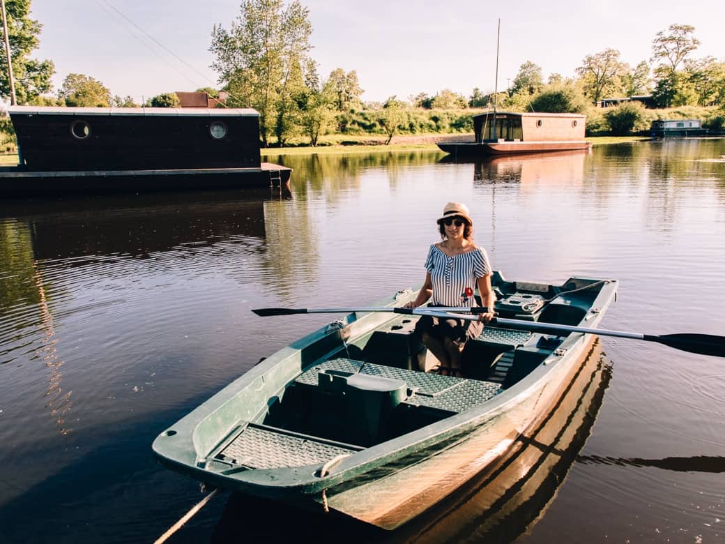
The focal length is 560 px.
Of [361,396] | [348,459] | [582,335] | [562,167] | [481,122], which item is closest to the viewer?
[348,459]

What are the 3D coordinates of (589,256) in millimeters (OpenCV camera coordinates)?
(4950, -342, 12005)

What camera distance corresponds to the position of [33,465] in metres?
5.20

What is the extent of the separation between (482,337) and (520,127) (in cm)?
3991

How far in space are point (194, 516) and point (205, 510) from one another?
0.32 feet

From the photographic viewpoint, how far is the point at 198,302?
9838 millimetres

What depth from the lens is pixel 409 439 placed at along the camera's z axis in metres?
3.79

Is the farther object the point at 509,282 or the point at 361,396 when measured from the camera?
the point at 509,282

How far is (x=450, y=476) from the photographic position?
4314mm

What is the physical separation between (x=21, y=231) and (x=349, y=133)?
55.8 metres

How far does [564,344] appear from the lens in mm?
5656

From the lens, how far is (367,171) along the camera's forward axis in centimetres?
3469

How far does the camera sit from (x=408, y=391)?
4.87 metres

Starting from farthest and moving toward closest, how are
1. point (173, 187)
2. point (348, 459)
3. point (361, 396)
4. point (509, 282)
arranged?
point (173, 187) → point (509, 282) → point (361, 396) → point (348, 459)

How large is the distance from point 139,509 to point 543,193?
20335mm

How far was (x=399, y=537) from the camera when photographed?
4.15 m

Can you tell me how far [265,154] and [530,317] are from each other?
4736cm

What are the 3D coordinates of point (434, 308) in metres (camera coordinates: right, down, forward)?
(0.74, 0.38, 5.69)

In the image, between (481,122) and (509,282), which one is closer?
(509,282)

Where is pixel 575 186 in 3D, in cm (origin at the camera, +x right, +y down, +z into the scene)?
(929, -372, 2402)

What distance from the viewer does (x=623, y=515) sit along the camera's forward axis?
4312mm

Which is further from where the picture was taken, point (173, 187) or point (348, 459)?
point (173, 187)

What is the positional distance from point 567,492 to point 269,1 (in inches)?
2337
